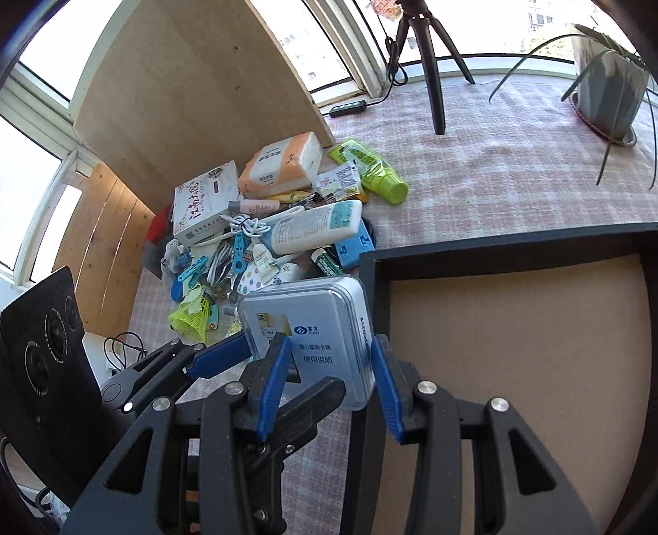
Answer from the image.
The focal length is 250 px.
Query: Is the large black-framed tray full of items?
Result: No, the part of the tray in view is empty.
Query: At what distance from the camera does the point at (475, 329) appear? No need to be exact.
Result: 18 centimeters
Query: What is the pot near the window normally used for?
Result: Holding a growing plant
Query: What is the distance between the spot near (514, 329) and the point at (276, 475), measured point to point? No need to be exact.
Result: 20 centimeters
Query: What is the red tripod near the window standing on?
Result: The tripod is black, not red, and it stands on a checked cloth.
